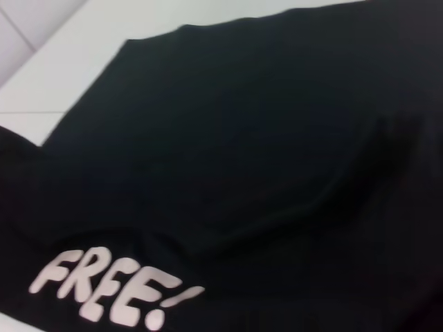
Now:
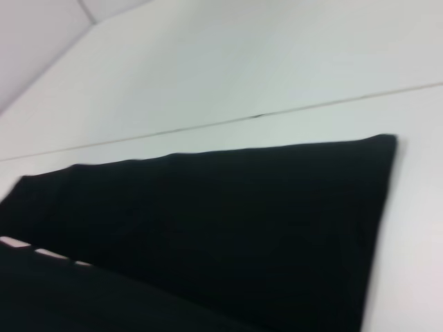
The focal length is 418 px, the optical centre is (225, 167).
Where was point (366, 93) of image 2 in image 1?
out of view
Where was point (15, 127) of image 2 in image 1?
[52, 73]
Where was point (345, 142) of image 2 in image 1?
out of view
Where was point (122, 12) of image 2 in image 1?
out of view
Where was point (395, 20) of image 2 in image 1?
out of view
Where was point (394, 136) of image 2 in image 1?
out of view
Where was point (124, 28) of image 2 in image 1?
out of view
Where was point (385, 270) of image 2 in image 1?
out of view
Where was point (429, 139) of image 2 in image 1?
out of view
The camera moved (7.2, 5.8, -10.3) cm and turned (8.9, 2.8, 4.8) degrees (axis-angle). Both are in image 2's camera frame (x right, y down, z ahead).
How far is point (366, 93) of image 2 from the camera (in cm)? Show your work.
In image 1: out of view, so can't triangulate
Estimated depth ~ 41.8 cm
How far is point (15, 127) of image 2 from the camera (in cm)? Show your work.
In image 1: (52, 73)
Lens distortion: small
With the camera's turn undone = (52, 73) rotated by (-8.9, -2.8, -4.8) degrees = (27, 154)
Disparity in y = 154 - 127 = 27 px
Pixels from centre = 154 - 167 = -13 px
Depth = (focal length * move down - pixels from centre * move ahead) / disparity = (418 * 5.8 - (-13) * (-10.3)) / 27 = (2424.4 - 133.9) / 27 = 2290.5 / 27 = 84.8 cm
